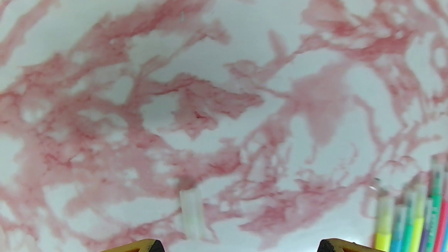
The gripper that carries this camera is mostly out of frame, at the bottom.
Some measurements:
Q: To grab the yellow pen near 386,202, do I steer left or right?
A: Looks like right.
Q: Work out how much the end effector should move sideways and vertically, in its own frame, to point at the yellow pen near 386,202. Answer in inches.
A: Move the gripper 5.8 in to the right and 3.0 in down.
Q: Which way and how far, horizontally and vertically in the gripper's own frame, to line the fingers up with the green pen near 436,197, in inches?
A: In the tool frame, pointing the fingers straight at the green pen near 436,197 calls for a shift of 9.0 in to the right and 3.5 in down.
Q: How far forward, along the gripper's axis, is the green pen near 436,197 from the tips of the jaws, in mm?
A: That'd be 86 mm.
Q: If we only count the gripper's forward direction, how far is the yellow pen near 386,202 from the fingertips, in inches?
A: 3.4 in along the approach axis.
